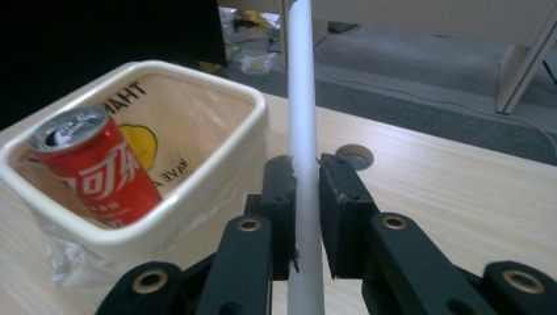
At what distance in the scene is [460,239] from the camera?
28.5 centimetres

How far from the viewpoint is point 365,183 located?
0.345m

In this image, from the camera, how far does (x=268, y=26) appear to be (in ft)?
7.351

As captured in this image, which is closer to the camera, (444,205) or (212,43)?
(444,205)

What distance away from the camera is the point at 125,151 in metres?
0.228

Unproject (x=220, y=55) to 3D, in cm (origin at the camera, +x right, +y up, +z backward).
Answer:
(-34.5, 60.6, -169.8)

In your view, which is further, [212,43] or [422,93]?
[212,43]

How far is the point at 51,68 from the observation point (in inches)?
39.87

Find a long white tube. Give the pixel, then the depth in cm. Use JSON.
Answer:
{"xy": [301, 112], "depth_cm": 11.5}

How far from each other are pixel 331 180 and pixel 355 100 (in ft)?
5.044

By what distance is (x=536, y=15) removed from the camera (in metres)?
1.111

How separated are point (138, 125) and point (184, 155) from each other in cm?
6.7

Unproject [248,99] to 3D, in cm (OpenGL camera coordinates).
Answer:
(-2.4, 4.8, -23.7)

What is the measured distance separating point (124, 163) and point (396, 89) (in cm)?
160.0

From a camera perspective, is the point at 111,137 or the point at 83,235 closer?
the point at 83,235

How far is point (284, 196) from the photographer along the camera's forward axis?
3.06 inches

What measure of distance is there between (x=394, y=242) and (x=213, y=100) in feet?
0.767

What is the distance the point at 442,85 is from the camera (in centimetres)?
157.1
